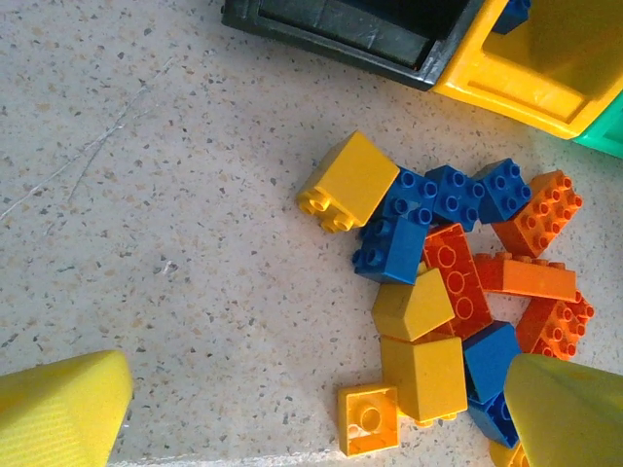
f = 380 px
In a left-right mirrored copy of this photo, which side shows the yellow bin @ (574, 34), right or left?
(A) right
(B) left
B
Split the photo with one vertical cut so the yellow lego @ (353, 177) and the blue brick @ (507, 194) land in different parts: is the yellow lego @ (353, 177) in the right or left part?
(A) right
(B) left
B
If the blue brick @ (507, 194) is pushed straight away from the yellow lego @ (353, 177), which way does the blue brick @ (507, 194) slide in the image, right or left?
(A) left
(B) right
B
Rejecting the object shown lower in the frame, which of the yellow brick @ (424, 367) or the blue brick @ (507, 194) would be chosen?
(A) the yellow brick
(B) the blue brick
B
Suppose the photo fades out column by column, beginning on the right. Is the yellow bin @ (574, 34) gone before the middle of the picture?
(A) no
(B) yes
B
